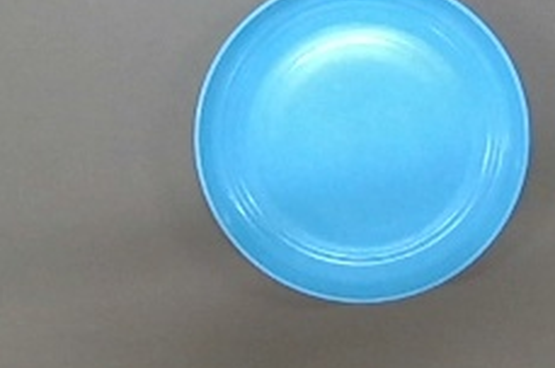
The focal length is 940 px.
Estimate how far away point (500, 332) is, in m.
0.589
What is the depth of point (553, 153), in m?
0.577
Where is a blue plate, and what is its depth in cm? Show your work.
Position in the image: (362, 110)
Endpoints: (195, 138), (527, 138)
Size in pixels = 527 - 195 = 332 px
Real size ≈ 19.6 cm
Distance from the camera = focal length · real size / size in pixels = 940 · 19.6 / 332 = 55.5 cm
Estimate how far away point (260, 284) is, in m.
0.590
